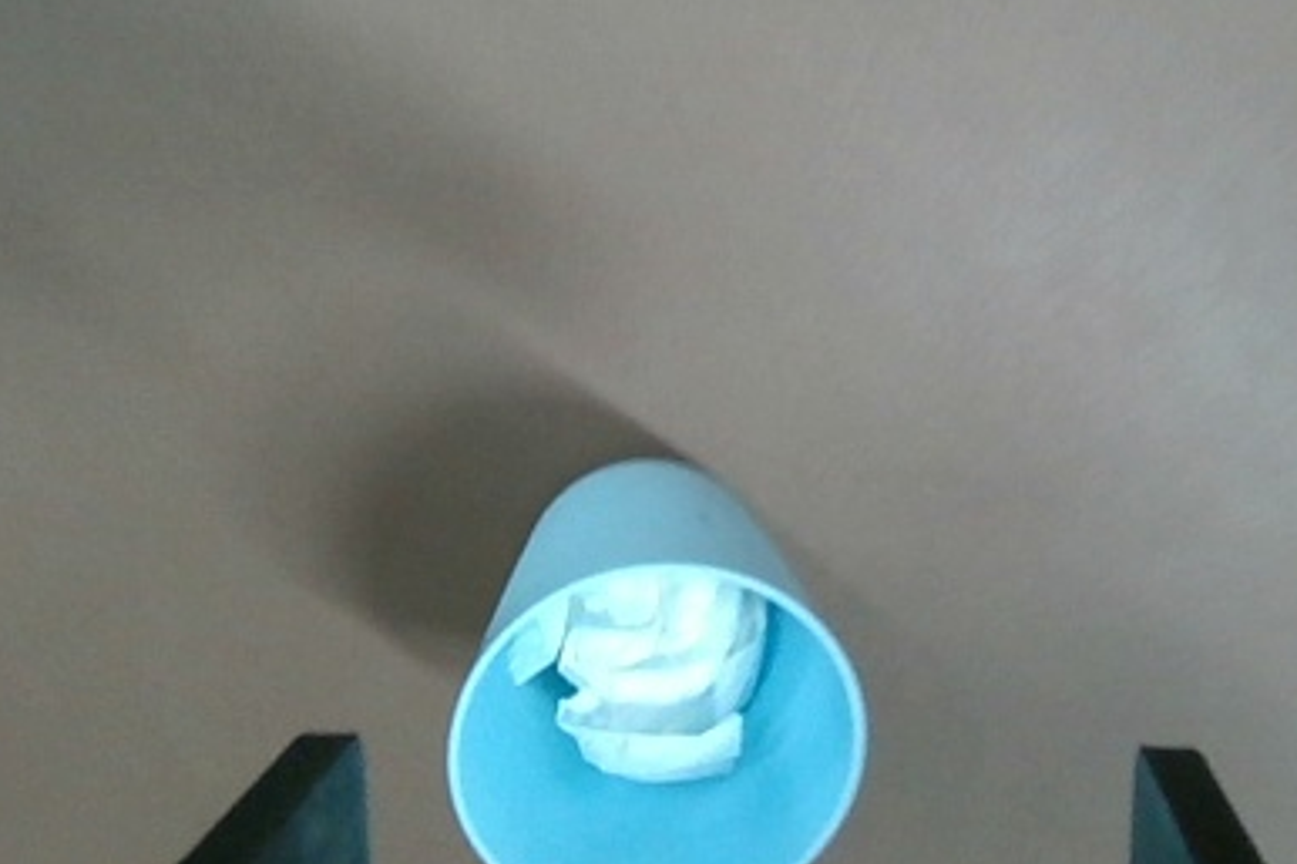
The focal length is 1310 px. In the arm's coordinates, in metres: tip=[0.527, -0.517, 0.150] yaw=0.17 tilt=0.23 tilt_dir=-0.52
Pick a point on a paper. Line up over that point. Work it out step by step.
Paper: pixel (663, 653)
Where the gripper would land: (696, 548)
Gap right in the image ≈ -0.007 m
Gap up in the image ≈ -0.027 m
Image right, in the arm's axes = (cos(yaw), sin(yaw)) = (cos(0.17), sin(0.17)) = (0.986, 0.169)
Image up, in the arm's axes = (-sin(yaw), cos(yaw)) = (-0.169, 0.986)
Move = gap right · image right + gap up · image up = -0.007 · (0.986, 0.169) + (-0.027) · (-0.169, 0.986) = (-0.002, -0.028) m
New position = tip + move = (0.527, -0.517) + (-0.002, -0.028) = (0.525, -0.545) m
Distance to move = √((-0.002)² + (-0.028)²) = 0.028 m
Already lined up (within 0.02 m)? 0.028 ≥ 0.02, so no
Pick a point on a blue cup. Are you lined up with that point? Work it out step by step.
Blue cup: pixel (616, 855)
Where the gripper would land: (696, 548)
Gap right in the image ≈ -0.019 m
Gap up in the image ≈ -0.062 m
Image right, in the arm's axes = (cos(yaw), sin(yaw)) = (cos(0.17), sin(0.17)) = (0.986, 0.169)
Image up, in the arm's axes = (-sin(yaw), cos(yaw)) = (-0.169, 0.986)
Move = gap right · image right + gap up · image up = -0.019 · (0.986, 0.169) + (-0.062) · (-0.169, 0.986) = (-0.008, -0.064) m
New position = tip + move = (0.527, -0.517) + (-0.008, -0.064) = (0.519, -0.581) m
Distance to move = √((-0.008)² + (-0.064)²) = 0.064 m
Lined up (within 0.02 m)? 0.064 ≥ 0.02, so no
